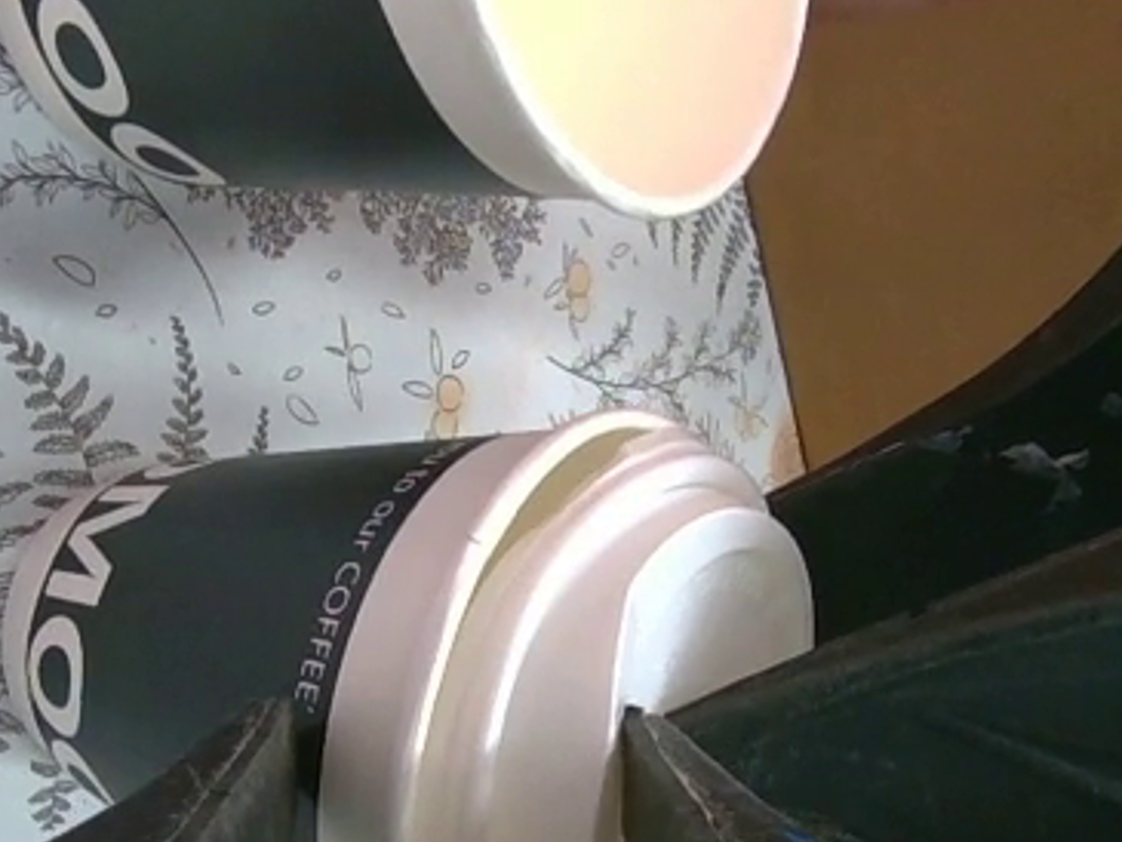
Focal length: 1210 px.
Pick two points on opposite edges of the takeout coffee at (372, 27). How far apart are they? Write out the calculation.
Actual span: about 12.6 cm
Opposite edges: (1, 27), (800, 27)
Apparent span = 800 - 1 = 799 px
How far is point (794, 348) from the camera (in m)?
0.42
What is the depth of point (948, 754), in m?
0.16
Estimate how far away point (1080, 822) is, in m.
0.16
